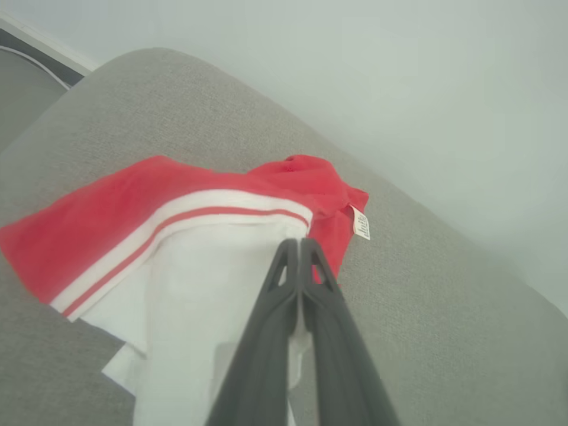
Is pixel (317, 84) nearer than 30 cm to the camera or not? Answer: nope
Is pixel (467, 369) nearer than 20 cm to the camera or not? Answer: nope
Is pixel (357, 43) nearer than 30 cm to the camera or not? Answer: nope
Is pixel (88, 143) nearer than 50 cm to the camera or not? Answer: yep
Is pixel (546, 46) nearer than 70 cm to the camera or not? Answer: yep
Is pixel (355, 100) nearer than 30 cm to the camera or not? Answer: nope
